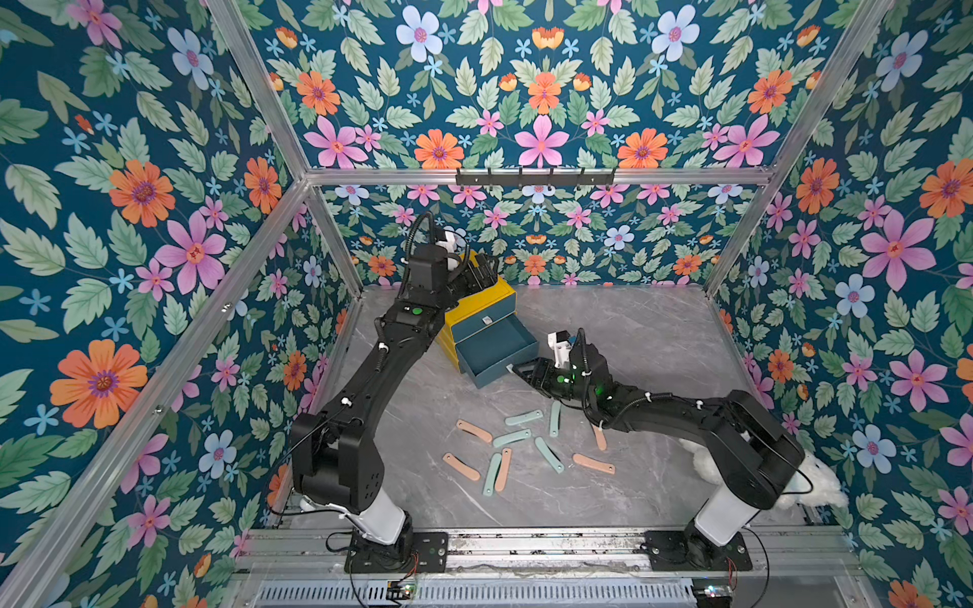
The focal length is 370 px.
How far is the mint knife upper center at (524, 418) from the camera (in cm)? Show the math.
Edge pixels: (506, 422), (543, 413)
True span ≈ 9.6 cm
Apparent span = √((543 - 506)² + (422 - 413)²) = 38 px
Depth = focal length × true span / apparent span = 370 × 9.6 / 38 = 93.5 cm
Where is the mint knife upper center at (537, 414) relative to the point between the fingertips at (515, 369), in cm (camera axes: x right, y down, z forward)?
5.8, 12.6, 8.3
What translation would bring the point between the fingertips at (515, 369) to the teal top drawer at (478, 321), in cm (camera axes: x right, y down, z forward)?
-8.7, -11.0, 2.5
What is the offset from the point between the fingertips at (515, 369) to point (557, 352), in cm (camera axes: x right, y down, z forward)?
9.3, -4.2, -4.7
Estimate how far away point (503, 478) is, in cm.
84.4
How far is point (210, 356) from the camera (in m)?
0.69
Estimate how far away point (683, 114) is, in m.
0.84
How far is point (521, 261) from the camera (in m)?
1.18
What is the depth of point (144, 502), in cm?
56.6
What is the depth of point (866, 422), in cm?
73.3
